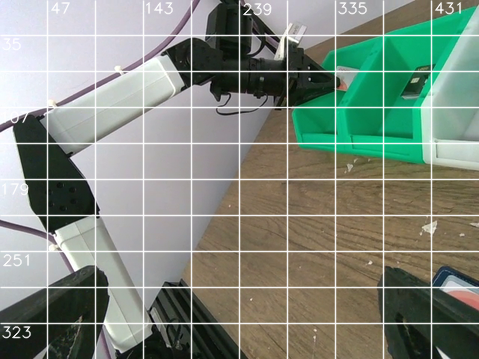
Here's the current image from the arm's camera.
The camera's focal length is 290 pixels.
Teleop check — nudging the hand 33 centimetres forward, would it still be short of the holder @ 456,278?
No.
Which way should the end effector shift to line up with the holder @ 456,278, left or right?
Right.
